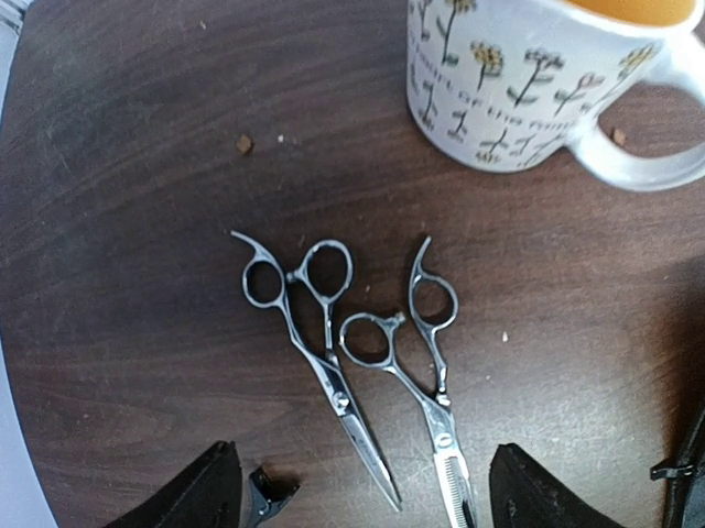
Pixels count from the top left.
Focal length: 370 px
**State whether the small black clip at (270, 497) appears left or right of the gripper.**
left

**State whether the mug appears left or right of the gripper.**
right

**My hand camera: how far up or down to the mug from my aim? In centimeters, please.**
10.0 cm up

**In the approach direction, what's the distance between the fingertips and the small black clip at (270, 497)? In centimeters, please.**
4.3 cm

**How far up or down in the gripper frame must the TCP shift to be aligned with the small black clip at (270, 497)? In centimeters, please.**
9.3 cm down

